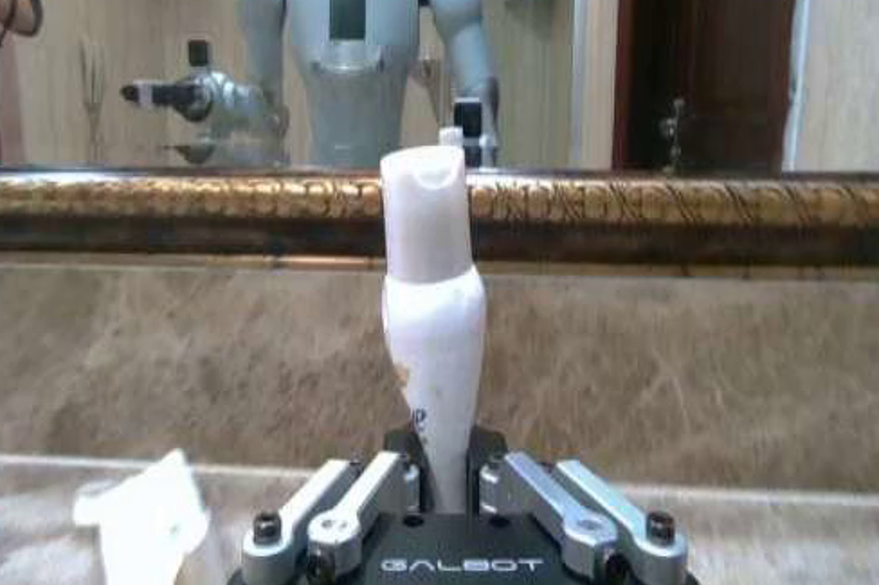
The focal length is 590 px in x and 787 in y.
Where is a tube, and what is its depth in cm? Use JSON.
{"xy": [431, 305], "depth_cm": 19.3}
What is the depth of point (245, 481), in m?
0.453
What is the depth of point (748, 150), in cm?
98.9
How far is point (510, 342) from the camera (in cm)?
43.2
